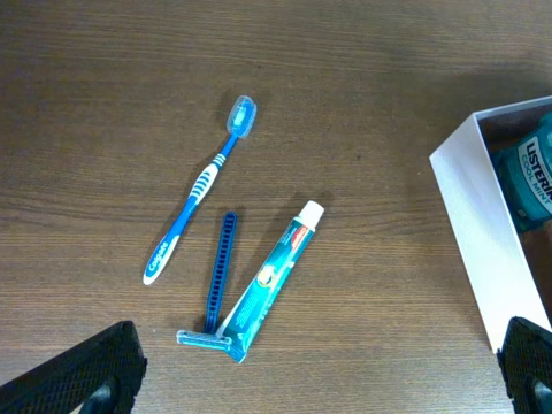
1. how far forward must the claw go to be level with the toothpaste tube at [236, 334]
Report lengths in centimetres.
15.6 centimetres.
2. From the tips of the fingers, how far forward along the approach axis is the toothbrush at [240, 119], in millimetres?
268 millimetres.
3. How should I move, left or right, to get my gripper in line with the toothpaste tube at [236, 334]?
Left.
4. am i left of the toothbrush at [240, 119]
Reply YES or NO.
NO.
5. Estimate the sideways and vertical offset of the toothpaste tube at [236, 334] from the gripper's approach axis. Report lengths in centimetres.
7.2 centimetres to the left / 15.3 centimetres down.
